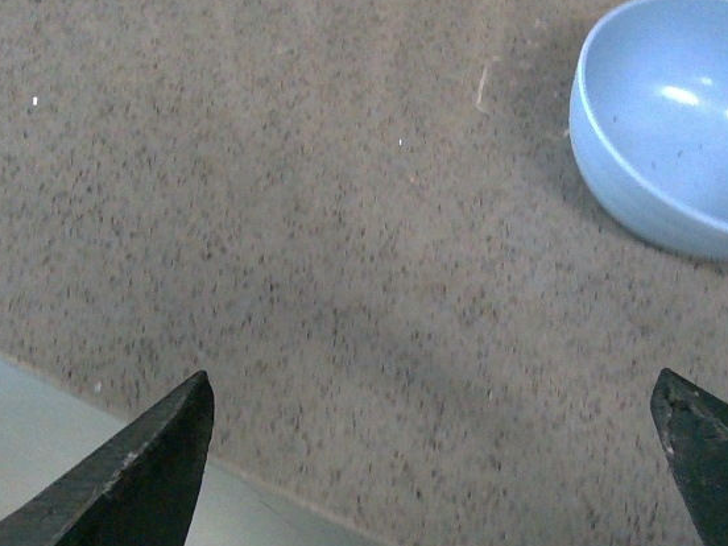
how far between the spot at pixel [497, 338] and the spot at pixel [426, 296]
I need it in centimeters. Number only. 3.6
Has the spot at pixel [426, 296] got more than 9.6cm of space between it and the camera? yep
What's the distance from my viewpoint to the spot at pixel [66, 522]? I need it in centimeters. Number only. 6.3
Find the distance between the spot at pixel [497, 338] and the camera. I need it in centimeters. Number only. 22.4
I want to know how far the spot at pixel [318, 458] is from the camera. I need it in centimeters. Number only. 20.1
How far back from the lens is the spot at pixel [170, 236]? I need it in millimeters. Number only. 241
